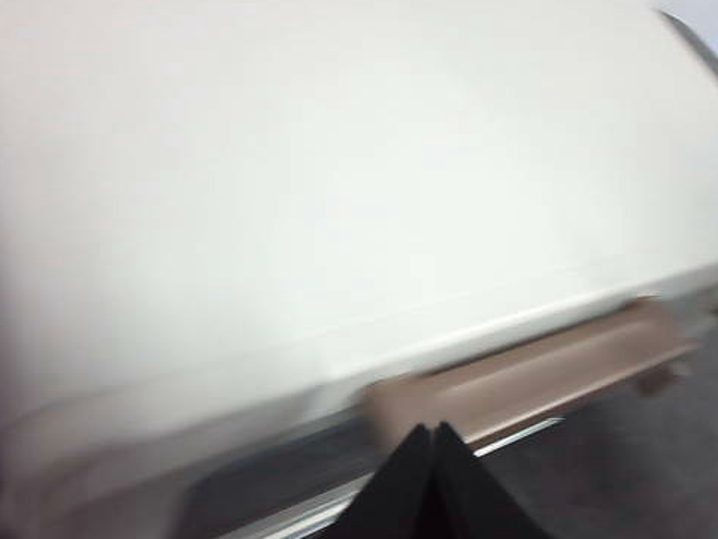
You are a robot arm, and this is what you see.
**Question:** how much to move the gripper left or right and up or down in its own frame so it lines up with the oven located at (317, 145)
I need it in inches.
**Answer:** It's 1.5 inches to the left and 1.4 inches up in the gripper's frame.

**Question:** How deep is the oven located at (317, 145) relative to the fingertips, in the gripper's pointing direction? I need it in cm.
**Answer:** Something like 11.7 centimetres.

